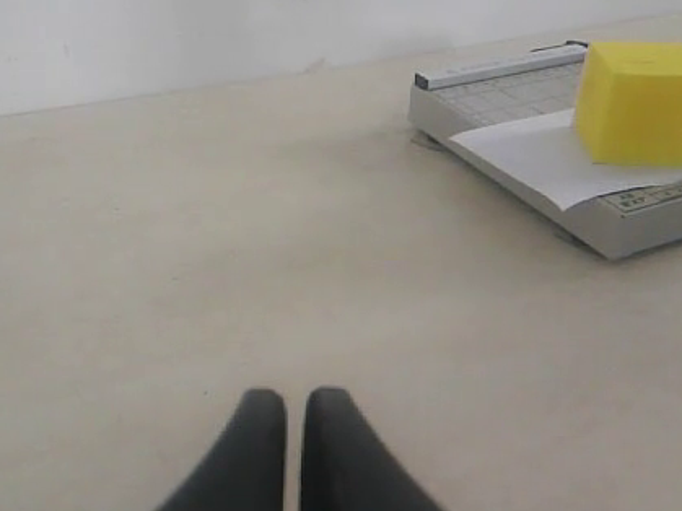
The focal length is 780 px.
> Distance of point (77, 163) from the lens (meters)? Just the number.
0.565
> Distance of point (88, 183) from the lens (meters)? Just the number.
0.542
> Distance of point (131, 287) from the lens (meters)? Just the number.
0.443
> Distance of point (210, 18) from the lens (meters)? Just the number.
0.665
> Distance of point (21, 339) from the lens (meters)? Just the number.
0.402
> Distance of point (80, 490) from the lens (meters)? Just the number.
0.325
